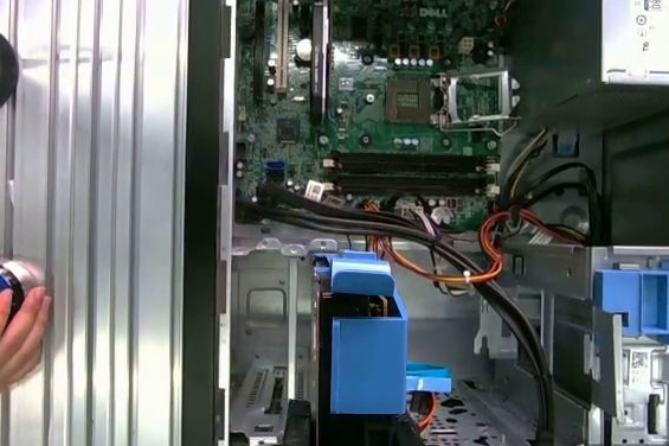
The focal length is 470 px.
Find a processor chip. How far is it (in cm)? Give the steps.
Location: (409, 95)
Endpoints: (386, 102), (430, 102)
Apparent size = 430 - 386 = 44 px
Physical size ≈ 4.1 cm
Depth = focal length · physical size / apparent size = 470 · 4.1 / 44 = 43.8 cm
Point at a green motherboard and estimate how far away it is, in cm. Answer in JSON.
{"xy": [374, 91], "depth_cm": 43.2}
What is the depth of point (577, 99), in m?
0.331
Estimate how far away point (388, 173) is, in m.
0.430
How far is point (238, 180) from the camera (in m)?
0.424
